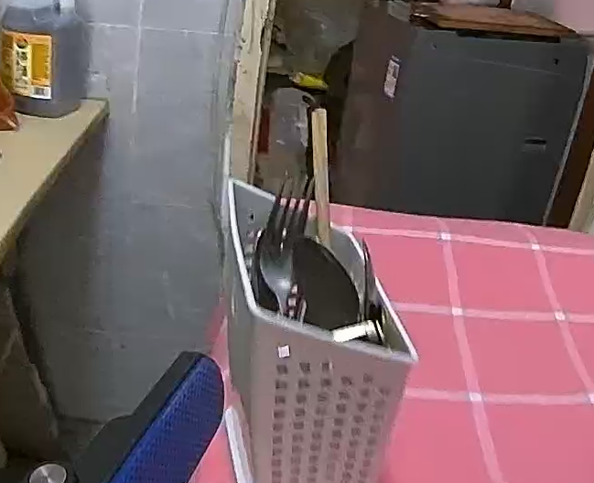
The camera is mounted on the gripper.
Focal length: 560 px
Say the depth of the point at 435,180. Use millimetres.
1380
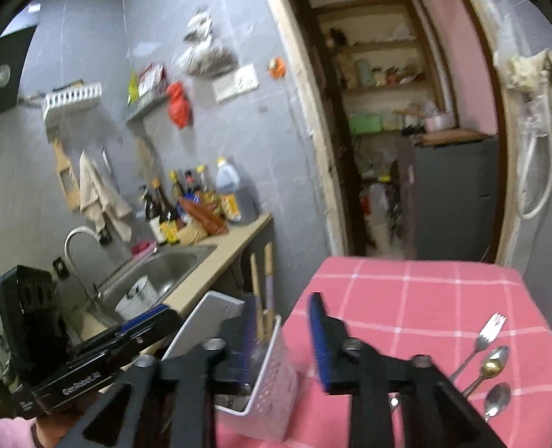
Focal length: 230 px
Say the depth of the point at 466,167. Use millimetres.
792
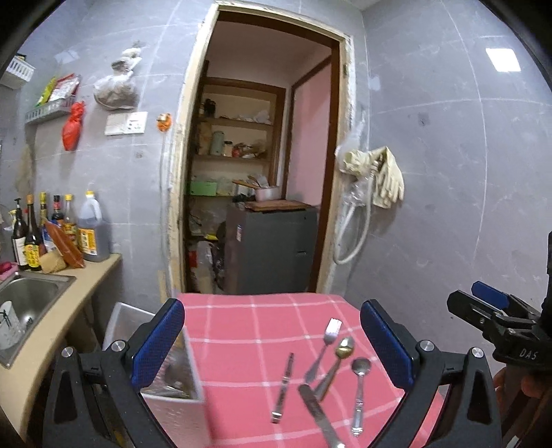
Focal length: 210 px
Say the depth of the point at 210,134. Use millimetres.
1789
